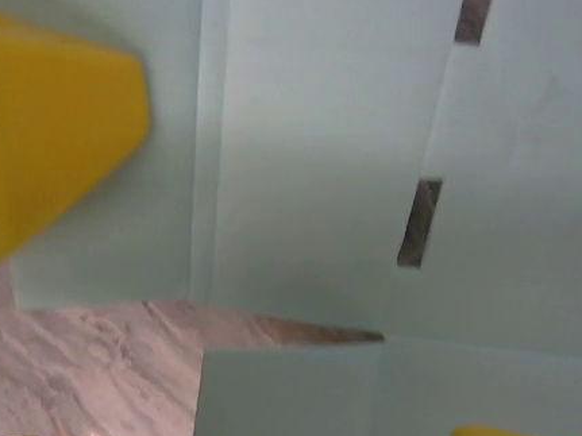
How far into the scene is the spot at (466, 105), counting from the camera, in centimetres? 10.0 centimetres
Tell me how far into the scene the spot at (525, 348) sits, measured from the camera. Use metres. 0.119 metres
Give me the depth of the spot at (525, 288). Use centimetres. 11.3 centimetres
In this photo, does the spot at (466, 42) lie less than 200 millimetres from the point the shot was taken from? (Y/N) Y
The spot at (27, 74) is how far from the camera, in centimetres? 7.3 centimetres
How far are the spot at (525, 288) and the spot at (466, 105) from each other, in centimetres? 4.1 centimetres
